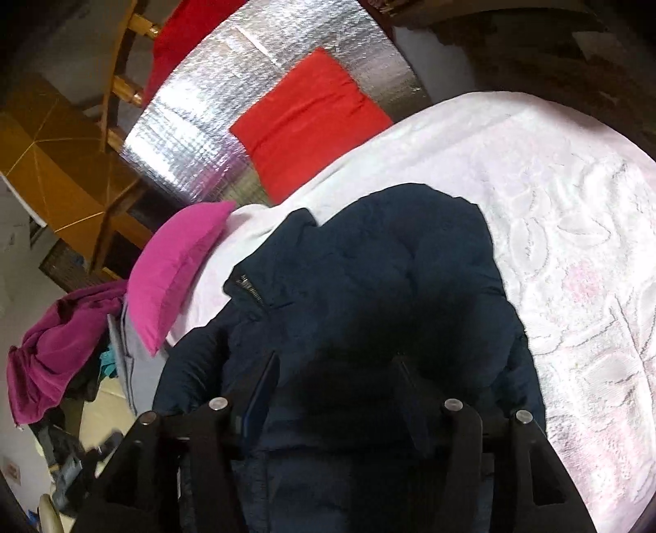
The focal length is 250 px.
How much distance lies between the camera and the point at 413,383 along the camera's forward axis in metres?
0.091

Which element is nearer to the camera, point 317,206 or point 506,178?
point 506,178

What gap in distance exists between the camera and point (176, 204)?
2.768 ft

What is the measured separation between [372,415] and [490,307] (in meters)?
0.102

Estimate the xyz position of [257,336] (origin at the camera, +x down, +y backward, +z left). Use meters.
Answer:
(0.057, -0.290, 0.089)

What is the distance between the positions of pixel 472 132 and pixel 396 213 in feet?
0.721

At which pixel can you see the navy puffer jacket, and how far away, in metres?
(369,295), 0.207 metres

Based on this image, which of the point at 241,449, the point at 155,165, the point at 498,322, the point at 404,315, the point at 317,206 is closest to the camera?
the point at 241,449

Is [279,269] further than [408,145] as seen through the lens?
No

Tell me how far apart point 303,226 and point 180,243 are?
0.318 m

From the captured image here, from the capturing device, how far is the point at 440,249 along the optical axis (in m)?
0.163

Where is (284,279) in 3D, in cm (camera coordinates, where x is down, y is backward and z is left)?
(-1.0, -30.0, 5.6)

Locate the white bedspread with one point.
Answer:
(574, 229)

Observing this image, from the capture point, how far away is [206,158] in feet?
2.399

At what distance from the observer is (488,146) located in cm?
23.7

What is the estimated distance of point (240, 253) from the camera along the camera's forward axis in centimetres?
49.7

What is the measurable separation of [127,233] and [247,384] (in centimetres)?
96.8

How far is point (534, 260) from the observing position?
0.150m

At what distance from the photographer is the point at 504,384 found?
0.355 feet
